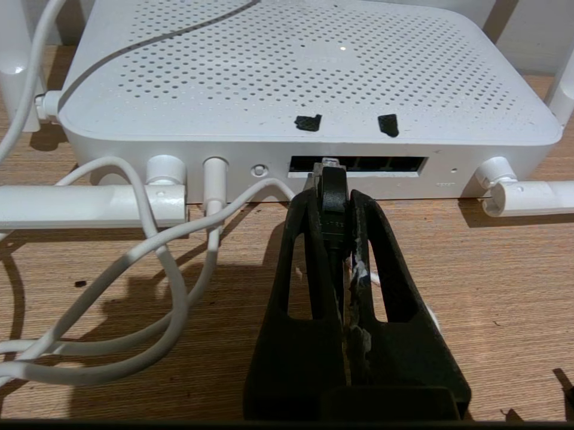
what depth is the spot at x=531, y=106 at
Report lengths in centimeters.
16.8 centimeters.
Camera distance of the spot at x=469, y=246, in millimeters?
160 millimeters.
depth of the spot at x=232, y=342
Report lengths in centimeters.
12.4 centimeters.
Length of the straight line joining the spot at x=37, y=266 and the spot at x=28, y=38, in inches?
3.1 inches.
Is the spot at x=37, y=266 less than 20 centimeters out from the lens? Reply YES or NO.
YES.
